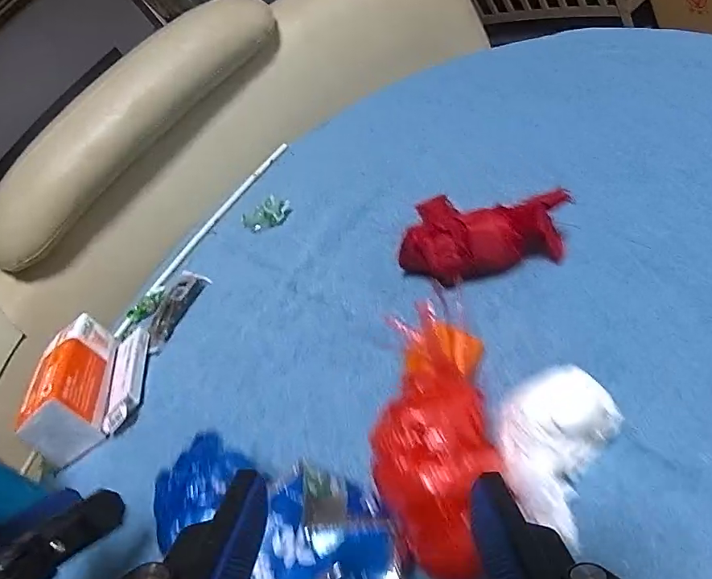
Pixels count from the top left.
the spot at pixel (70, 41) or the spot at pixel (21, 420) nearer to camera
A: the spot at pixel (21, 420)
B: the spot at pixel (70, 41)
A
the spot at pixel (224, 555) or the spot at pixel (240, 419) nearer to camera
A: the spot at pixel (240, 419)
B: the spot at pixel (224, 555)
B
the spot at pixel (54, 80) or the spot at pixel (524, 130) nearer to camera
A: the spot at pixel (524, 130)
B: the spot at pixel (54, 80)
A
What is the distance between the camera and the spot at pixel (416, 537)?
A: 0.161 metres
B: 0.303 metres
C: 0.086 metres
A
